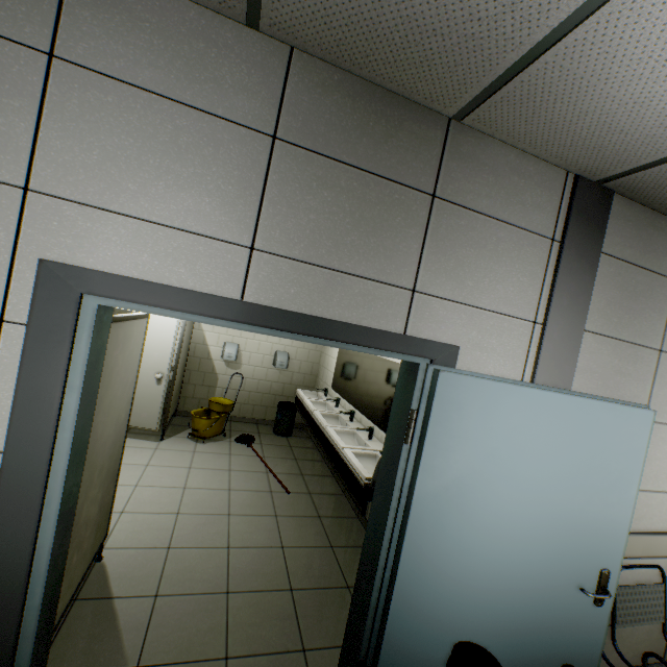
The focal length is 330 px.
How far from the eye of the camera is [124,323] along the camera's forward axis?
2.04m

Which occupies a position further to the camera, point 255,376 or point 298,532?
point 255,376

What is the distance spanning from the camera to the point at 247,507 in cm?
372

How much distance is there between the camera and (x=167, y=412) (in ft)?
16.2

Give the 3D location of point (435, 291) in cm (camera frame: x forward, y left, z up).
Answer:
(173, -53, 22)

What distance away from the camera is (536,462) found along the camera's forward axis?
182cm

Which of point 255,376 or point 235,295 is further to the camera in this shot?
point 255,376

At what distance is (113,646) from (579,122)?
12.4 feet

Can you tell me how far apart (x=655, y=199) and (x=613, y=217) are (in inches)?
9.1

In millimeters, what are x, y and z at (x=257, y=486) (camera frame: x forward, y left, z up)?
(4203, 952, -1924)

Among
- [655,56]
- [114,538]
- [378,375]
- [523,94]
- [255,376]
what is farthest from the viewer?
[255,376]

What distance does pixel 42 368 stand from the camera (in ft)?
4.10

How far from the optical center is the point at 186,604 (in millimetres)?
2385

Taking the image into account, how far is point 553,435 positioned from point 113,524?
11.9 feet

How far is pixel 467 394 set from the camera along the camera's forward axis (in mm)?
1705

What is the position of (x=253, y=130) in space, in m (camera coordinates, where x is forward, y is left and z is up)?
(1.42, 0.34, 0.86)

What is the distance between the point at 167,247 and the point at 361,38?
1.13m

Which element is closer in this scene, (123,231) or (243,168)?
(123,231)

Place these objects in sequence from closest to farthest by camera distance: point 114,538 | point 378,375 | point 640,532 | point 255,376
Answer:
point 640,532 → point 114,538 → point 378,375 → point 255,376

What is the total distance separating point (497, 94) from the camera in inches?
57.0

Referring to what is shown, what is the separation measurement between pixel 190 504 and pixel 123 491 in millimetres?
723

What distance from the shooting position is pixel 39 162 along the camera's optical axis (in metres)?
1.22

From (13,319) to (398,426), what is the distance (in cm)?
174
